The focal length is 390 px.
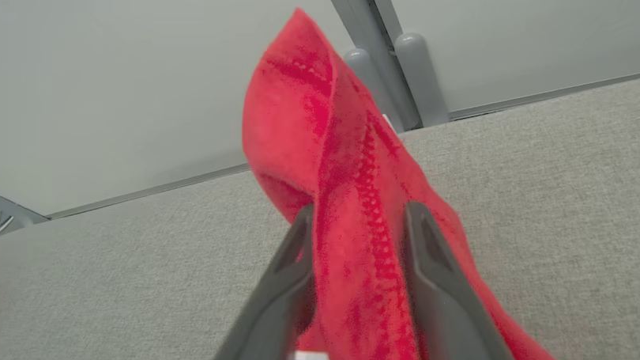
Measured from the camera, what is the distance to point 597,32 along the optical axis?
42.8cm

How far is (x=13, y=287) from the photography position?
1.149ft

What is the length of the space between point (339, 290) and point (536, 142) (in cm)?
16.6

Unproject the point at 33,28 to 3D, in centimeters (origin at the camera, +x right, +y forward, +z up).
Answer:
(-37.7, 53.8, 20.0)

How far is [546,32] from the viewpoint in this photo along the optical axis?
438 mm

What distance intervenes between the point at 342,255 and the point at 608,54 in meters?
0.54

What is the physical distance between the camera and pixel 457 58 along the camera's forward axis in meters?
0.49

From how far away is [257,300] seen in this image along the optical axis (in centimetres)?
7.4

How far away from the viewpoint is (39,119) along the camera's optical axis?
2.311ft

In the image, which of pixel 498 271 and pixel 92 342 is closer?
pixel 498 271

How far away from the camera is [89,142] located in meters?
0.75

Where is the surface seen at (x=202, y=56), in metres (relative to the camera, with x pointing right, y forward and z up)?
(-0.158, 0.545, 0.168)

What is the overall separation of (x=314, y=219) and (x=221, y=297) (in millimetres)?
158

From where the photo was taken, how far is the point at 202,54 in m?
0.54

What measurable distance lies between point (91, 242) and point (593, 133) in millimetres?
365

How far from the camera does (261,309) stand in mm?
73

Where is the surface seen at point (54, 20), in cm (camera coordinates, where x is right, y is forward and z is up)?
(-33.9, 52.1, 20.5)

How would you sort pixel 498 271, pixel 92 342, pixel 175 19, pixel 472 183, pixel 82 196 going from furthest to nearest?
1. pixel 82 196
2. pixel 175 19
3. pixel 92 342
4. pixel 472 183
5. pixel 498 271

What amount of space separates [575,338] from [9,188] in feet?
3.68

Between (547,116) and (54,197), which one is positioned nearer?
(547,116)

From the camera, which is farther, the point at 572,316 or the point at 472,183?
the point at 472,183

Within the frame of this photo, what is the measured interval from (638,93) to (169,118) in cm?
63.6

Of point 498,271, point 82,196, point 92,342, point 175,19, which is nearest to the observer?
point 498,271
